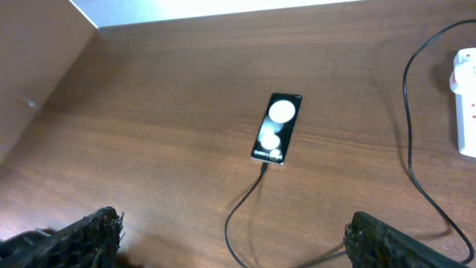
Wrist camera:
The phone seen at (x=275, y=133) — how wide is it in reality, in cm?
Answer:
Around 6.8cm, I'd say.
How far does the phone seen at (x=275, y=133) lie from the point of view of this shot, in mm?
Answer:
Its depth is about 510mm.
